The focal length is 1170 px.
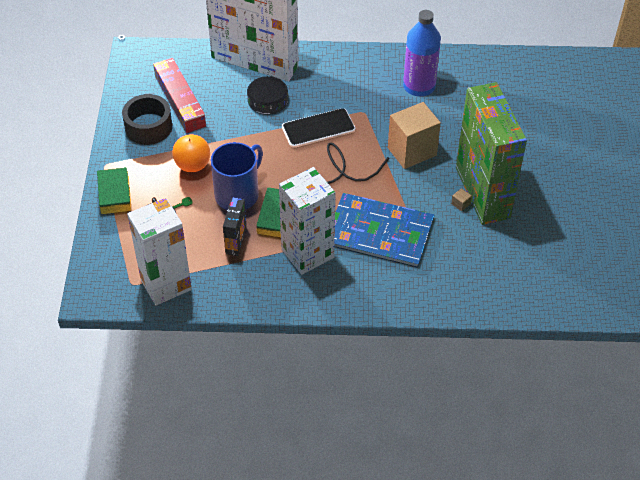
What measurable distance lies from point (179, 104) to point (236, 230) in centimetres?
38.4

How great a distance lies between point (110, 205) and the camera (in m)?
2.245

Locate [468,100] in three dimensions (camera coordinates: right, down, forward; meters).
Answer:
(0.276, -0.260, 2.170)

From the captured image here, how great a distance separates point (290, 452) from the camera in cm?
275.7

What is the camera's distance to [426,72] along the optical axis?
2408 mm

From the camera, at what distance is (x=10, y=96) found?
3.473 meters

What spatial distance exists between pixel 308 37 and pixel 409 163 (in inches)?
55.28

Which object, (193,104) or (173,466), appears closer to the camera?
(193,104)

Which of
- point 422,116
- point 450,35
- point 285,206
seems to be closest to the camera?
point 285,206

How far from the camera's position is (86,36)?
363.4cm

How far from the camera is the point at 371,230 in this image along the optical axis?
2.227 m

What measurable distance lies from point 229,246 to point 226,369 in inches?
30.75

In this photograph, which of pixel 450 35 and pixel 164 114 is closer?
pixel 164 114

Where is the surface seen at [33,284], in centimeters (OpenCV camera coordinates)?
(-75.1, 11.7, 305.3)

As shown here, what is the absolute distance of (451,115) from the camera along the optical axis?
242.9 cm

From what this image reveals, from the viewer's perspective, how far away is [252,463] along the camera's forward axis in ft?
8.987

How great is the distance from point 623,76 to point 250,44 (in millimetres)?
801

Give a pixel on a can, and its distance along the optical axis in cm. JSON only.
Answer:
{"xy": [267, 95], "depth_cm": 241.4}
